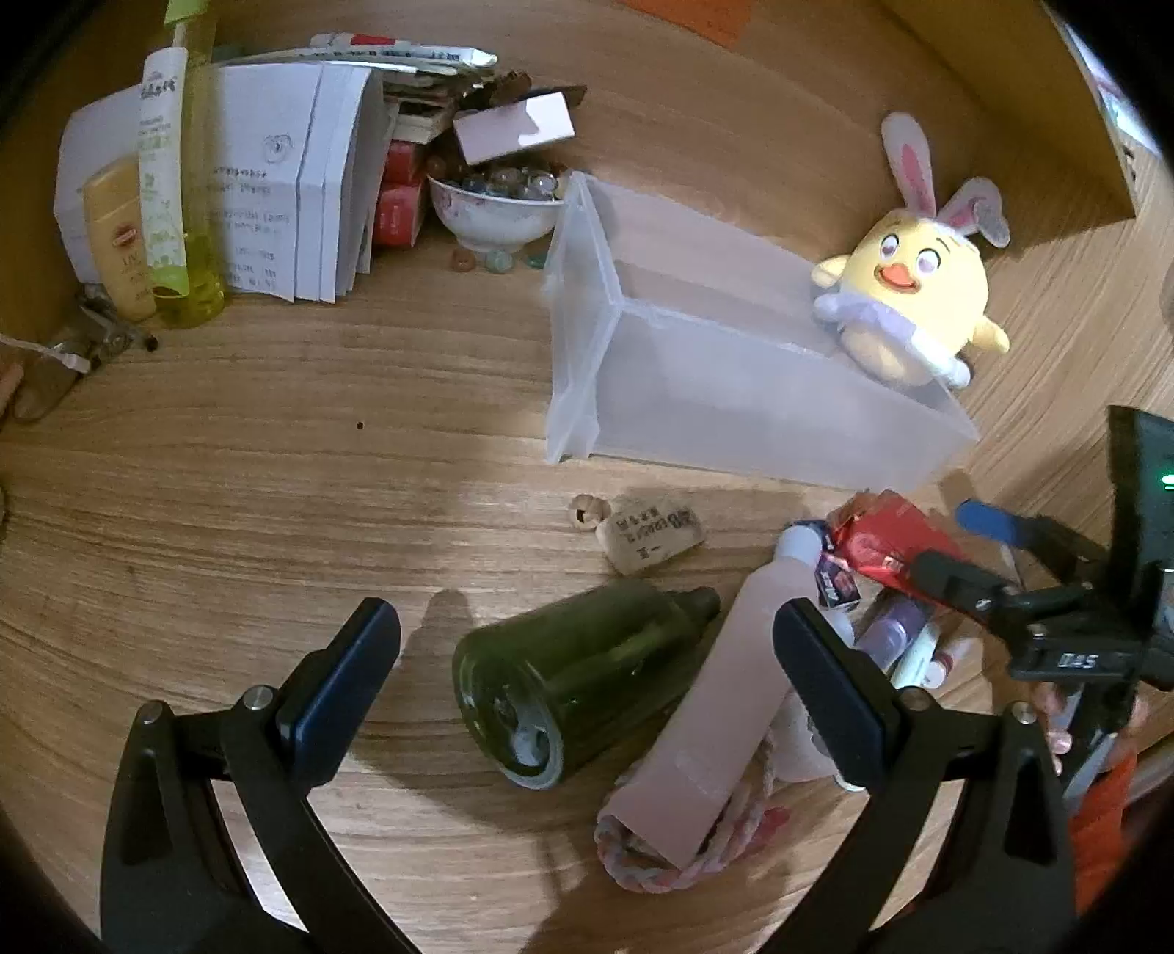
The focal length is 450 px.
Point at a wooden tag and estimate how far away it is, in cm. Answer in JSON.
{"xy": [646, 536], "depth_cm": 16.3}
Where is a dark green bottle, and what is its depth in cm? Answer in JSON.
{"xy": [580, 683], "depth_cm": 9.0}
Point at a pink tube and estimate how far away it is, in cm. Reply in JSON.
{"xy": [719, 705], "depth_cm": 11.0}
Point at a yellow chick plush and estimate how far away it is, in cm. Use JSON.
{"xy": [910, 294], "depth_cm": 29.4}
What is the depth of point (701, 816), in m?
0.088
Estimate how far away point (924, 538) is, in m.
0.181
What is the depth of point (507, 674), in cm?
9.1
